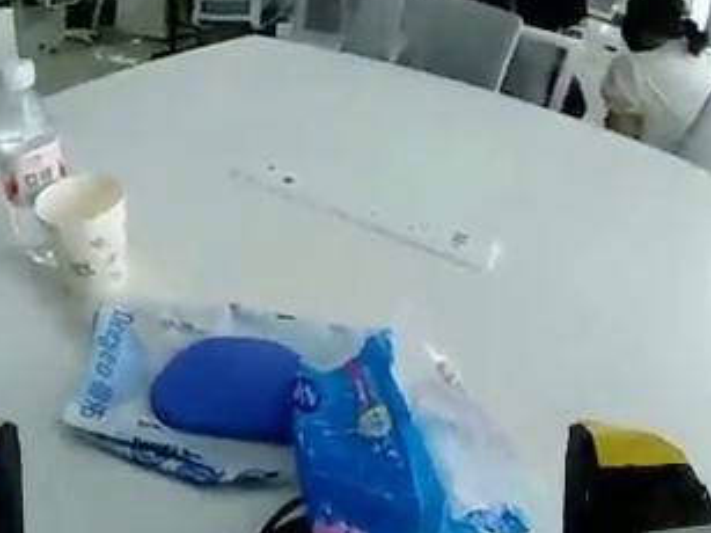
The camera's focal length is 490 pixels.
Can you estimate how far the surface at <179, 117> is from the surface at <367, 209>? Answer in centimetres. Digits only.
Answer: 35.3
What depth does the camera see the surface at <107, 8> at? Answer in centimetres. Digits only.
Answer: 376.4
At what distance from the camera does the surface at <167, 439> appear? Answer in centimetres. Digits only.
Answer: 27.1
